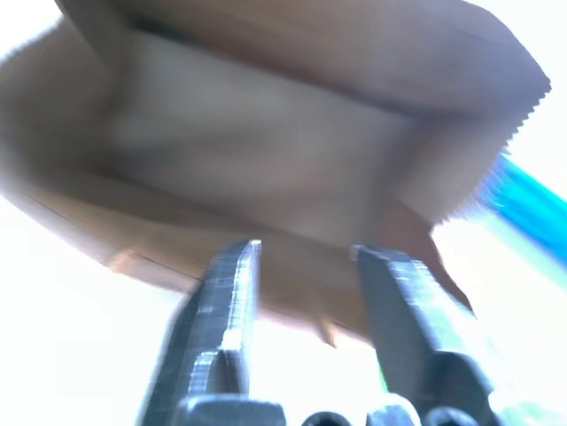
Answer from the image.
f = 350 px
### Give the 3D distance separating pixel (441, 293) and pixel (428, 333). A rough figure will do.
1 centimeter

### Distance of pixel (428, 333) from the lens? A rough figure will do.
6 centimeters

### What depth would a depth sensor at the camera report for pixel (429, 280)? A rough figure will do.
7 centimeters

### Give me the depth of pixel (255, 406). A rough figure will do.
5 centimeters

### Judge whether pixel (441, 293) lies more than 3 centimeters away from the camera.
Yes

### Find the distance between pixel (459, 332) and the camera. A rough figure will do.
6 centimeters

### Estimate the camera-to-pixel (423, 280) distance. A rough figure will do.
7 centimeters

